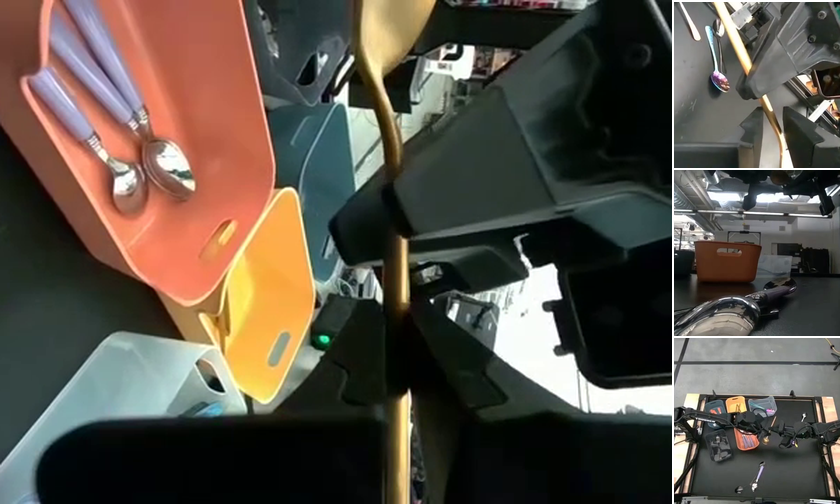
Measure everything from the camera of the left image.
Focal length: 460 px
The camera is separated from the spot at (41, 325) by twenty-nine centimetres.
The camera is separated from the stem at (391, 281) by ten centimetres.
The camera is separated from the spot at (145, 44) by thirty-one centimetres.
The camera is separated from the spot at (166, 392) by thirty centimetres.
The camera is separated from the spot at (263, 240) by forty-nine centimetres.
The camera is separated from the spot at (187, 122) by thirty-five centimetres.
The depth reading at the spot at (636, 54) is ten centimetres.
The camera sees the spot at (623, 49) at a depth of ten centimetres.
